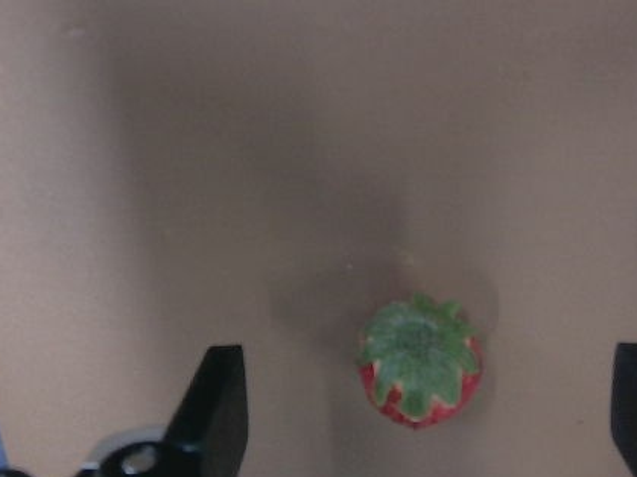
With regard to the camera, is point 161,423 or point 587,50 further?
point 161,423

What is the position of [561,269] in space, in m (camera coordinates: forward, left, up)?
(0.179, -0.062, -0.008)

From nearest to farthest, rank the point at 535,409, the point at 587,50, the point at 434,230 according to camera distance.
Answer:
the point at 587,50 → the point at 434,230 → the point at 535,409

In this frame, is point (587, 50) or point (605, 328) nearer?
point (587, 50)

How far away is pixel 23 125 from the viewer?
17.6 cm

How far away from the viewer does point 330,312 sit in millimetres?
193

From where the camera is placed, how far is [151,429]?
0.207 metres

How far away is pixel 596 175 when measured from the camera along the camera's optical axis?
0.166 m

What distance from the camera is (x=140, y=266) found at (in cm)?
19.2

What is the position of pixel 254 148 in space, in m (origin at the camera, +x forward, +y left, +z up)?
(0.172, 0.015, 0.022)

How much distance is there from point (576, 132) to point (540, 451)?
100 mm

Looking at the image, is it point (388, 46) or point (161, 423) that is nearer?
point (388, 46)

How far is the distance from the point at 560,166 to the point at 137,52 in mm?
102

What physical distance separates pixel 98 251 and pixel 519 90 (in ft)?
0.375

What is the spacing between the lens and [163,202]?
7.17 inches

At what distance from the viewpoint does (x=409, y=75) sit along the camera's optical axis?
0.159 m

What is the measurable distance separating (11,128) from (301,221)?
7.3 cm

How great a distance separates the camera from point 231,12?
6.20 inches

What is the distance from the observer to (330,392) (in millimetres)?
206

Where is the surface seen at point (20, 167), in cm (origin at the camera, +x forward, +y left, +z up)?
(18.2, 7.3, 1.8)

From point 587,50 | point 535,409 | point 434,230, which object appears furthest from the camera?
point 535,409

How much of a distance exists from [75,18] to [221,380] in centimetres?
8.9
